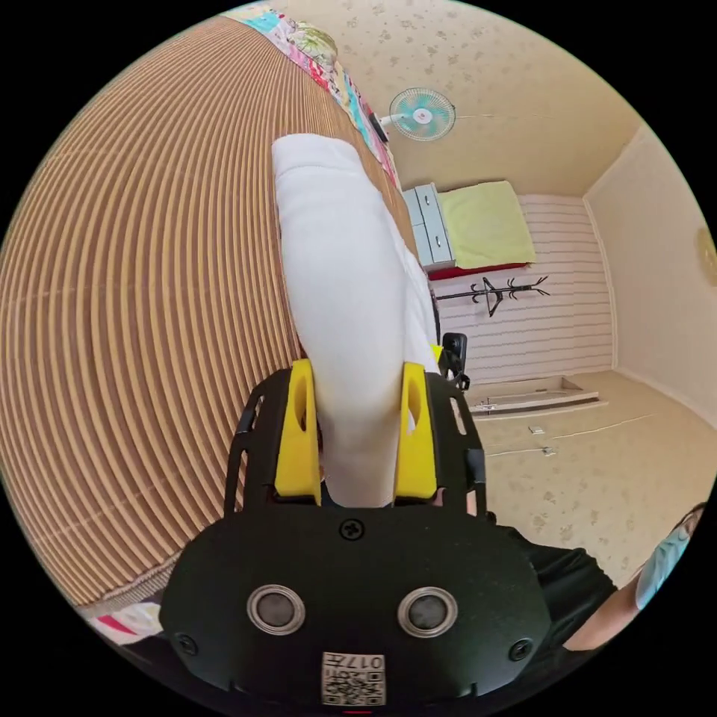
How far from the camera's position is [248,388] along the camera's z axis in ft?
0.88

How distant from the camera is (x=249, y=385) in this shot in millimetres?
271
